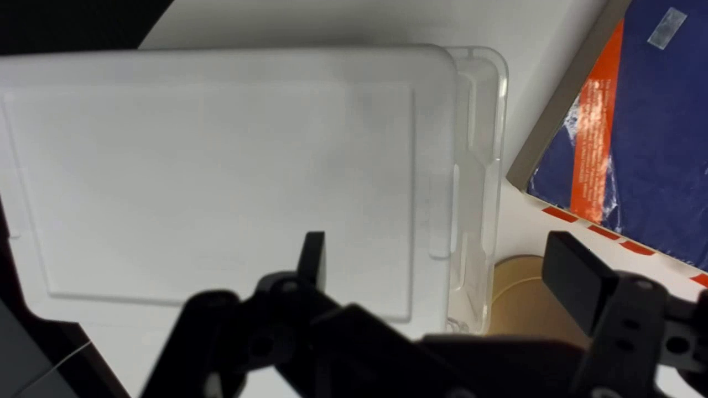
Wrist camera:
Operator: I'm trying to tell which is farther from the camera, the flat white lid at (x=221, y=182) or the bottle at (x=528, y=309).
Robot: The bottle is farther.
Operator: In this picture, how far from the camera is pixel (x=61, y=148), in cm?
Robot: Its depth is about 27.9 centimetres.
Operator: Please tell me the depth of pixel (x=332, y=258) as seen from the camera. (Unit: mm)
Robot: It's roughly 276 millimetres from the lens.
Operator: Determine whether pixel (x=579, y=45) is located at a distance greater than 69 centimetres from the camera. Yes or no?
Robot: no
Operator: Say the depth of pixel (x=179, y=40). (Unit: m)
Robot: Around 0.380 metres.
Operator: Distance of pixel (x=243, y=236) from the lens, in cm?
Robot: Maybe 28.1 centimetres.
